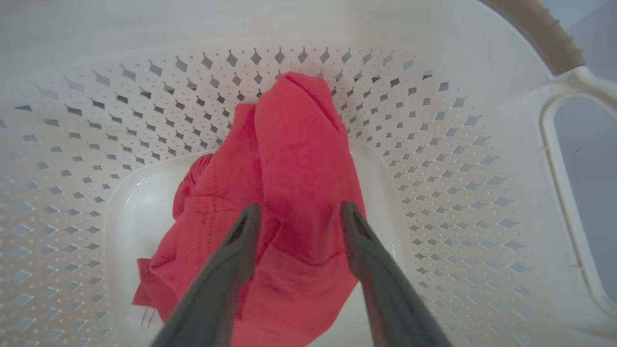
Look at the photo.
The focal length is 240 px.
[request] Q: distance between point (227,18) and point (48,195)?
(1) 2.2 cm
(2) 4.7 cm
(3) 10.0 cm
(4) 21.6 cm
[reply] (4) 21.6 cm
[request] Which of point (98,79) and point (48,195) is the camera farther from?
(1) point (98,79)
(2) point (48,195)
[reply] (2) point (48,195)
[request] Need depth of point (274,13) from the camera.
(1) 14.8 cm
(2) 9.6 cm
[reply] (1) 14.8 cm
[request] Judging from the image, how far is point (93,236) from point (79,294)?
(1) 11.2 cm
(2) 5.3 cm
[reply] (2) 5.3 cm
[request] Depth-wise, how much farther is point (93,236) than point (63,65)?
(1) 7.5 cm
(2) 3.5 cm
(3) 16.1 cm
[reply] (1) 7.5 cm
[request] Determine whether point (227,18) is positioned farther from the camera than point (79,294).
(1) No
(2) Yes
[reply] (1) No
